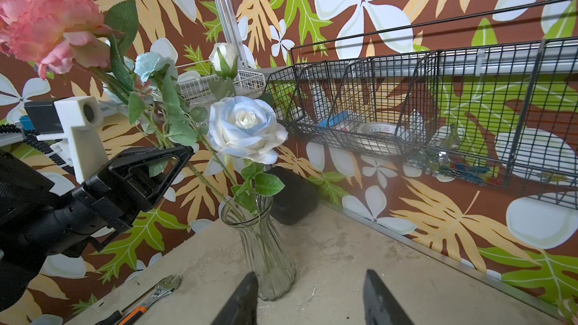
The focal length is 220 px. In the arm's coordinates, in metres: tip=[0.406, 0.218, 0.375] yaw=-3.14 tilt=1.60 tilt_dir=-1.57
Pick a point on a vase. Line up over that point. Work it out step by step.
Vase: pixel (268, 254)
Where the gripper would land: below the picture
Offset right in the picture ≈ -0.121 m
Offset up in the picture ≈ 0.242 m
Picture right, in the arm's axes = (cos(yaw), sin(yaw)) = (cos(-3.14), sin(-3.14)) = (-1.000, -0.002)
Picture up, in the arm's axes = (-sin(yaw), cos(yaw)) = (0.002, -1.000)
Move = offset right × picture right + offset up × picture up = -0.121 × (-1.000, -0.002) + 0.242 × (0.002, -1.000) = (0.121, -0.242) m
Goal = tip + move = (0.406, 0.218) + (0.121, -0.242) = (0.527, -0.024) m
Distance to move = √(0.121² + (-0.242)²) = 0.271 m
Lined up before moving (within 0.02 m)? 0.271 ≥ 0.02, so no
